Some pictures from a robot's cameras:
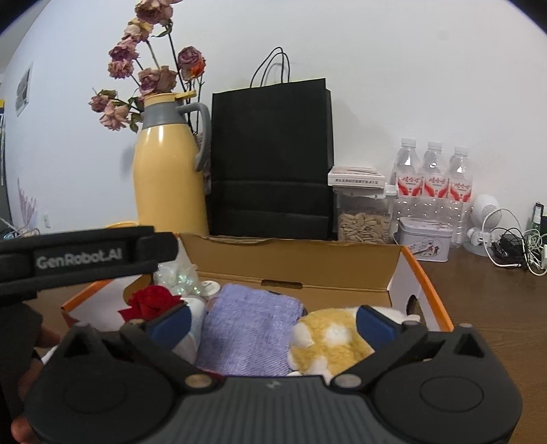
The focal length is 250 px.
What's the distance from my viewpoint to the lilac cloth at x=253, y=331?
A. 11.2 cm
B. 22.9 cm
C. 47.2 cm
B. 22.9 cm

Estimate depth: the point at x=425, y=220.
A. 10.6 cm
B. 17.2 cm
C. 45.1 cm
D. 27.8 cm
C. 45.1 cm

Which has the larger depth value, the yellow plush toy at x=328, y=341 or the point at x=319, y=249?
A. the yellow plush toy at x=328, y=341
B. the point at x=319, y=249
B. the point at x=319, y=249

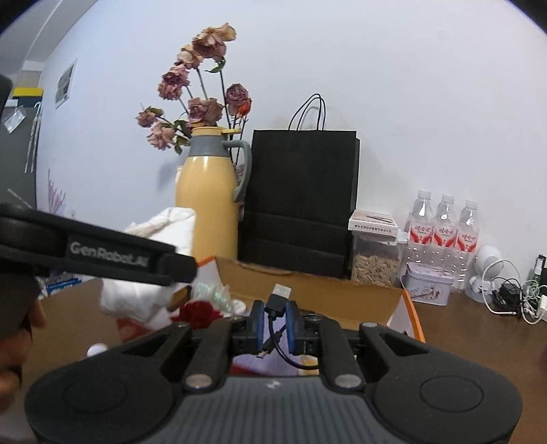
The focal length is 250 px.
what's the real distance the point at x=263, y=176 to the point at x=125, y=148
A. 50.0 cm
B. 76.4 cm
B. 76.4 cm

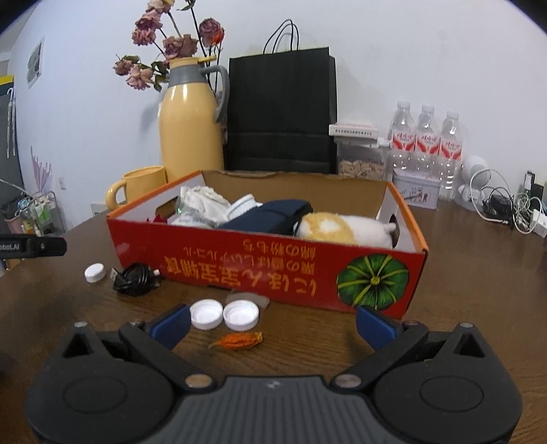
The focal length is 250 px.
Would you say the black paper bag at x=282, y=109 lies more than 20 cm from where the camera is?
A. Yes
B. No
A. Yes

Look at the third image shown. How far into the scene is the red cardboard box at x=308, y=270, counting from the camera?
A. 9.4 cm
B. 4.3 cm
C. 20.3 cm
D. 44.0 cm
C. 20.3 cm

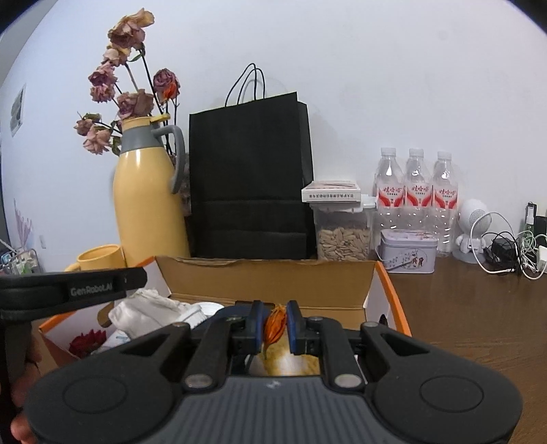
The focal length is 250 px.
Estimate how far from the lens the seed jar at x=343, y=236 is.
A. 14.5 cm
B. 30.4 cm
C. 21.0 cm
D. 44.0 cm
D. 44.0 cm

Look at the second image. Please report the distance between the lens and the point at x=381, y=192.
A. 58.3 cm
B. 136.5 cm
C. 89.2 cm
A. 58.3 cm

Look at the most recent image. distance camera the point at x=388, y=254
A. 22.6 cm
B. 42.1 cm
B. 42.1 cm

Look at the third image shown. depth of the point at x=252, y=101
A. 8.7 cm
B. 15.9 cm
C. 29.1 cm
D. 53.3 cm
D. 53.3 cm

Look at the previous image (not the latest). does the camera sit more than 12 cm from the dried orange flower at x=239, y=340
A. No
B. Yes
B. Yes

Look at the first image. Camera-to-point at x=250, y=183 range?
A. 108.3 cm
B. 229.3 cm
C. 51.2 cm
C. 51.2 cm

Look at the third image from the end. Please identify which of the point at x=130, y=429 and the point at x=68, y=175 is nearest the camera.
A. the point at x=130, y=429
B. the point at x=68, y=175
A. the point at x=130, y=429

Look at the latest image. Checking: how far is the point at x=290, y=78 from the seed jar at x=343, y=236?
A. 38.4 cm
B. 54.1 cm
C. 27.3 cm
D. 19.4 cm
A. 38.4 cm

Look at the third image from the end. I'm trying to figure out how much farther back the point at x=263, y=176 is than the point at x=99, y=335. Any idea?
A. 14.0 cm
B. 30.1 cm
B. 30.1 cm

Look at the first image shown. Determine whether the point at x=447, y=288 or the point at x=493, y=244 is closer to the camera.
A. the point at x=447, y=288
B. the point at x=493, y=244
A. the point at x=447, y=288

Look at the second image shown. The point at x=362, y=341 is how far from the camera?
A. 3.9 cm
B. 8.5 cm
B. 8.5 cm

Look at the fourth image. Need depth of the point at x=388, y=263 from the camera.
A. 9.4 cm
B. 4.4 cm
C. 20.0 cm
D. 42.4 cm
D. 42.4 cm

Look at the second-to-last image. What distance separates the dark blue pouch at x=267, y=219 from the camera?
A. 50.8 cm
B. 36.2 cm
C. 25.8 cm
C. 25.8 cm

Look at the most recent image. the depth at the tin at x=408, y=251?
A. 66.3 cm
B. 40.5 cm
B. 40.5 cm

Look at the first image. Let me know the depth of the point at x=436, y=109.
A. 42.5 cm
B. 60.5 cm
A. 42.5 cm

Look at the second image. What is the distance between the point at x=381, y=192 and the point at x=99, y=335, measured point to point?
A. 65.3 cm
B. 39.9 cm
A. 65.3 cm

